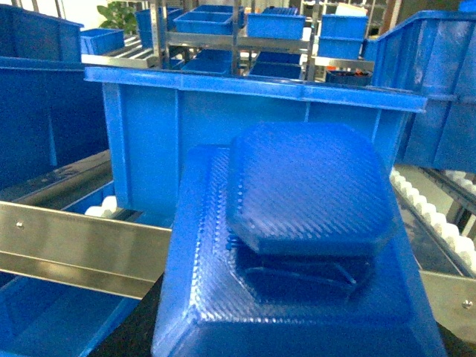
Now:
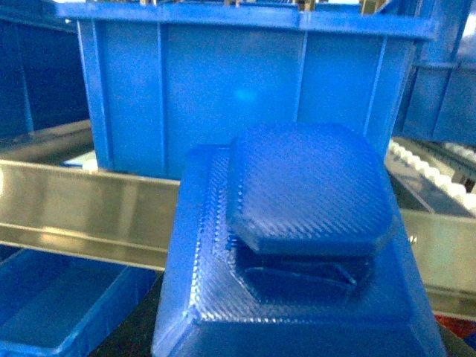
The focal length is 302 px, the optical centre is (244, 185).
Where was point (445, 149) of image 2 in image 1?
[445, 177]
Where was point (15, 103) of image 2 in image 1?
[41, 142]
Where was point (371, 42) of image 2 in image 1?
[367, 112]
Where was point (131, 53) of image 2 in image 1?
[151, 112]
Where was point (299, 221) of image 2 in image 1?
on the gripper
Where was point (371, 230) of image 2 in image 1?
on the gripper
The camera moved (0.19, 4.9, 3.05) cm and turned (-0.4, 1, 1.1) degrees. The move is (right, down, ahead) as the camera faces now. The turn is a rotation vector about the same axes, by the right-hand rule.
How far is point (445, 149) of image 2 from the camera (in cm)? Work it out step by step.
In image 1: (445, 177)
Lens distortion: small
With the camera's turn undone = (445, 177) rotated by (0.4, -1, -1.1) degrees = (437, 171)
Parallax in y = 171 - 149 = 22 px
Pixels from centre = 171 - 185 = -14 px
Depth = (focal length * move down - pixels from centre * move ahead) / parallax = (302 * 4.9 - (-14) * 3.05) / 22 = (1479.8 - (-42.7)) / 22 = 1522.5 / 22 = 69.2 cm
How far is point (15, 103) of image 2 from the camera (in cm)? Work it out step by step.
In image 1: (41, 142)
Lens distortion: small
With the camera's turn undone = (41, 142) rotated by (0.4, -1, -1.1) degrees = (32, 143)
Parallax in y = 143 - 103 = 40 px
Pixels from centre = 143 - 185 = -42 px
Depth = (focal length * move down - pixels from centre * move ahead) / parallax = (302 * 4.9 - (-42) * 3.05) / 40 = (1479.8 - (-128.1)) / 40 = 1607.9 / 40 = 40.2 cm
